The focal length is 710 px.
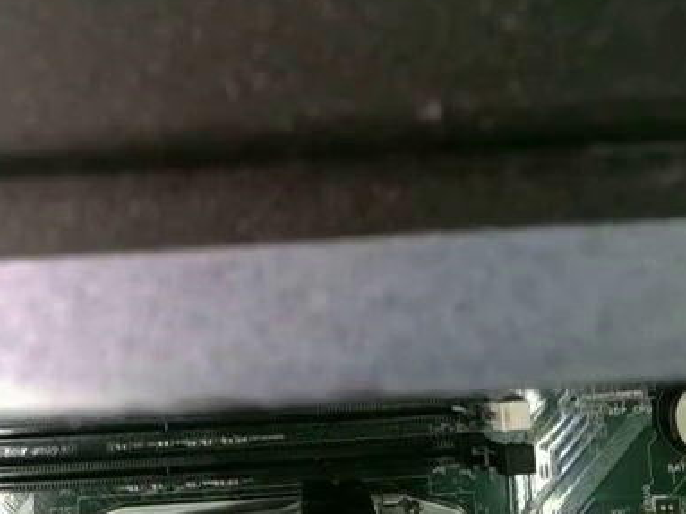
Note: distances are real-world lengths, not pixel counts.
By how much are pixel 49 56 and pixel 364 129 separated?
0.50 inches

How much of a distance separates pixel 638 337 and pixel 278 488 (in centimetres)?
15.5

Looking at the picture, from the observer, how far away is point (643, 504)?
183 mm

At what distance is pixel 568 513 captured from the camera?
181mm

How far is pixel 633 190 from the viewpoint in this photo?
3.0cm

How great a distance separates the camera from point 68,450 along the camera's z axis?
169 mm

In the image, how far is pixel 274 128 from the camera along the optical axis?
28 millimetres

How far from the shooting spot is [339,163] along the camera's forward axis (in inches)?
1.14

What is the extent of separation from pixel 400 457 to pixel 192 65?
0.16 m

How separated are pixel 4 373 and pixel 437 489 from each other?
6.43 inches

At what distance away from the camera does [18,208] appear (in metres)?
0.03

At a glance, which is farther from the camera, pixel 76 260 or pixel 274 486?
pixel 274 486

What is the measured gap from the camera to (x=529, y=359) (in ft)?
0.10

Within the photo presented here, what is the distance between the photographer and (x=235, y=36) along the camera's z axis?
28 millimetres

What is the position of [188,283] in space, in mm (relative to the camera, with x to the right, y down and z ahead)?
(-6, 1, 28)

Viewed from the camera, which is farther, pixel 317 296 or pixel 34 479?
pixel 34 479

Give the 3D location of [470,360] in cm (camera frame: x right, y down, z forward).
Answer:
(0.5, 0.4, 2.9)

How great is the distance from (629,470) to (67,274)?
7.21 inches

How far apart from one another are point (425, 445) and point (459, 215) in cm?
15.6

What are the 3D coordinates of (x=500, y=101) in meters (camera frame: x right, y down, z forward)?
(0.006, -0.006, 0.028)

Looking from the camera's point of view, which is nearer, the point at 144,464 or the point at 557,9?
the point at 557,9
